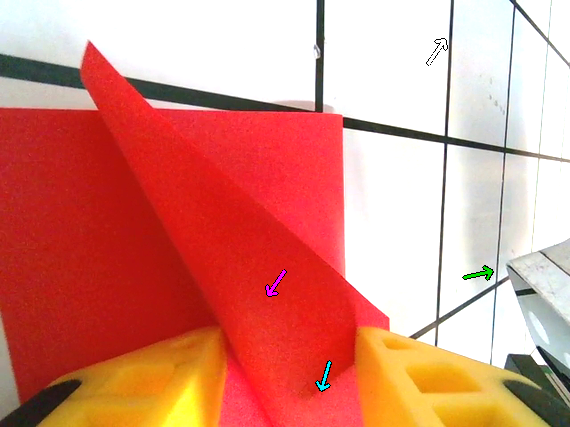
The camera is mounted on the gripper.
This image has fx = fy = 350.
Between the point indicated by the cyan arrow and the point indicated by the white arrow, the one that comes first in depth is the point indicated by the cyan arrow.
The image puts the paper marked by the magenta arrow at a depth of 8.3 centimetres.
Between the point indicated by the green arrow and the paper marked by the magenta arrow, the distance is 22.9 centimetres.
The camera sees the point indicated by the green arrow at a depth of 25.2 centimetres.
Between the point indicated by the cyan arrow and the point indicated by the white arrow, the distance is 17.2 centimetres.
